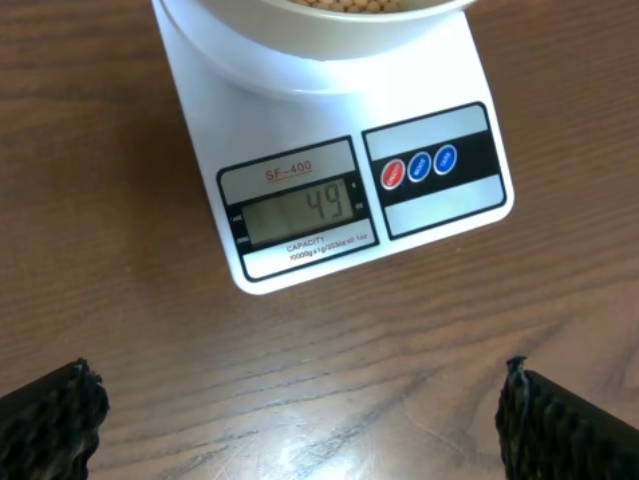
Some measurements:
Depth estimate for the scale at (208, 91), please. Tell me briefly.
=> 19.9cm, roughly.
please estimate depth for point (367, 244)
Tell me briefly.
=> Maybe 21.5cm.
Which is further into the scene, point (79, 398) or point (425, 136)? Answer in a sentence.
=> The more distant is point (425, 136).
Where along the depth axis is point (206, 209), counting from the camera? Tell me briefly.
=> Looks like 21.8cm.
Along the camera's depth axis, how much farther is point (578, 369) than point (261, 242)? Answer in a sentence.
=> Point (578, 369) is 3.8cm farther back.
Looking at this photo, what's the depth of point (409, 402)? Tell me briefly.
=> About 22.6cm.
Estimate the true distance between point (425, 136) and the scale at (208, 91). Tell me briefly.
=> Approximately 10.7cm.
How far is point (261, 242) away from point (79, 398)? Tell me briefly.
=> About 12.0cm, straight-line.
